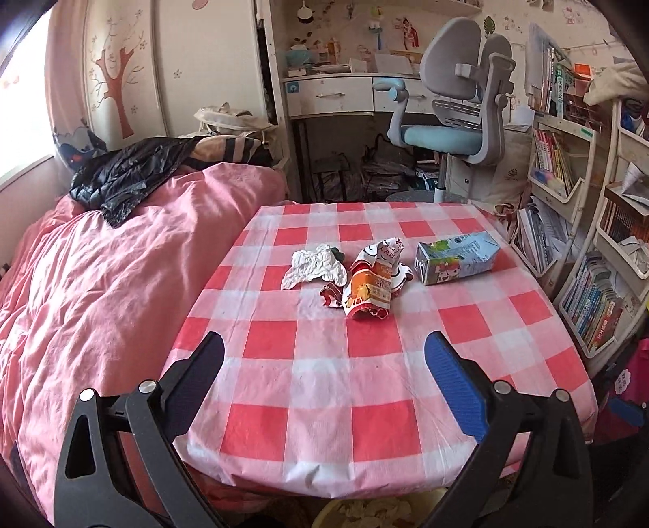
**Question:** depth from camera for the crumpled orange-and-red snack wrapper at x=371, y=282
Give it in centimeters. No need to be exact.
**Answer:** 29 centimeters.

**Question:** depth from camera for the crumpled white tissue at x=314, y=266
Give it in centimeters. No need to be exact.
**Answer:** 33 centimeters.

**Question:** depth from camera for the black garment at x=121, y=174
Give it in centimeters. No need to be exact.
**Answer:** 61 centimeters.

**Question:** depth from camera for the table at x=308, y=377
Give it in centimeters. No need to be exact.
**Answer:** 22 centimeters.

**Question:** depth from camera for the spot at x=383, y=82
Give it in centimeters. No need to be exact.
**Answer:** 66 centimeters.

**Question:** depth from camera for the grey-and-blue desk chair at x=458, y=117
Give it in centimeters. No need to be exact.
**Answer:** 63 centimeters.

